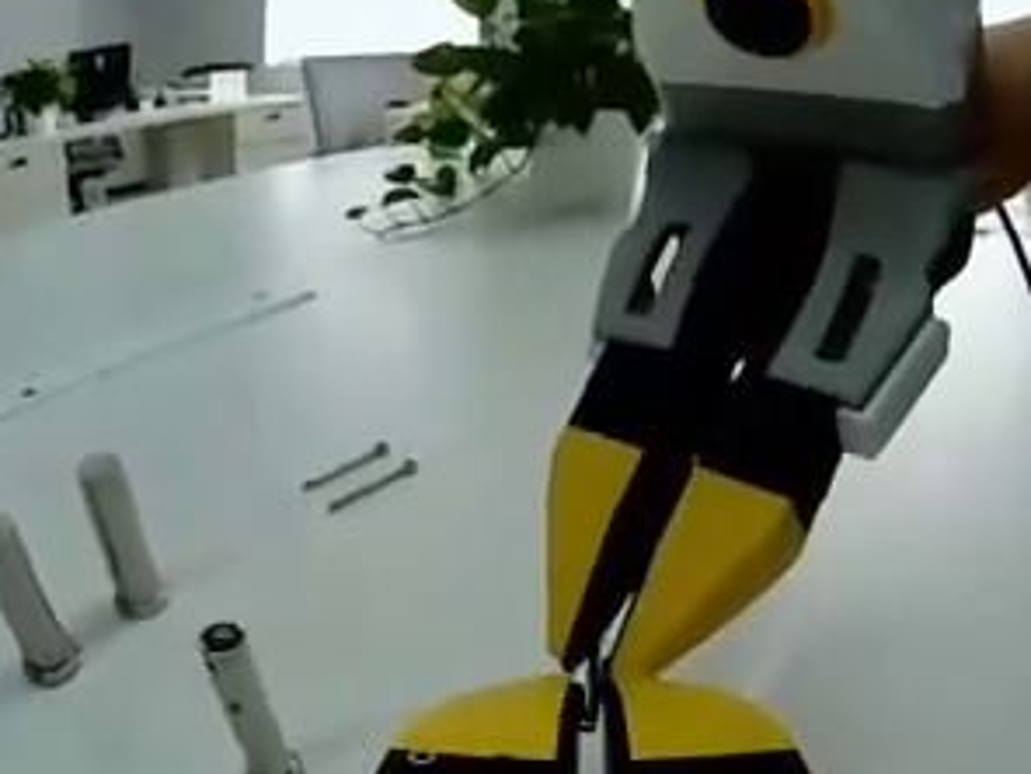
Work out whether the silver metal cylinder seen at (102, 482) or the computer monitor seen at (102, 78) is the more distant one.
computer monitor
